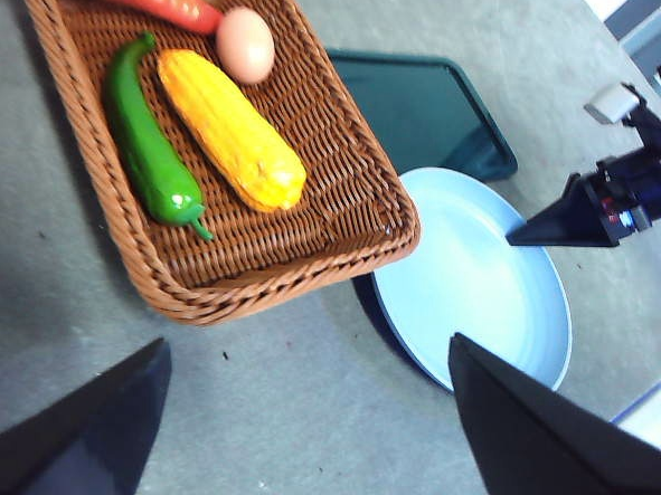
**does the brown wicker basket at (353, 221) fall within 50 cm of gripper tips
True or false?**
true

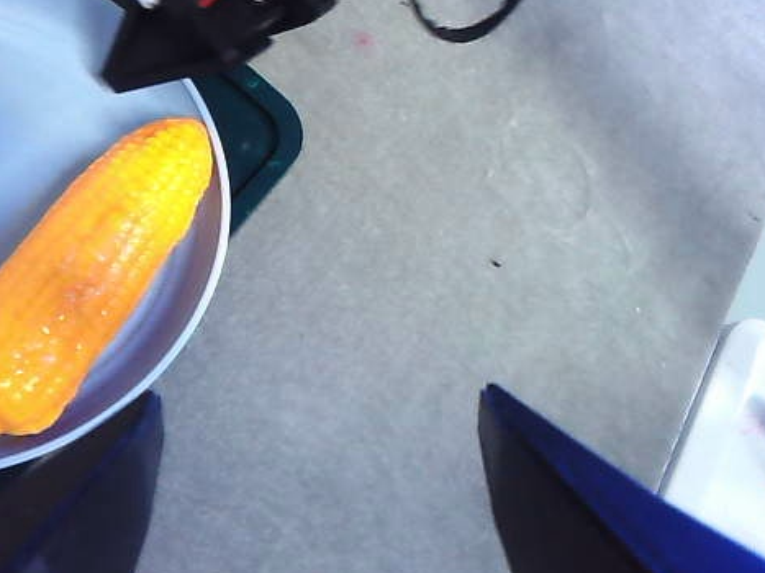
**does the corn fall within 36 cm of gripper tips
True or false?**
true

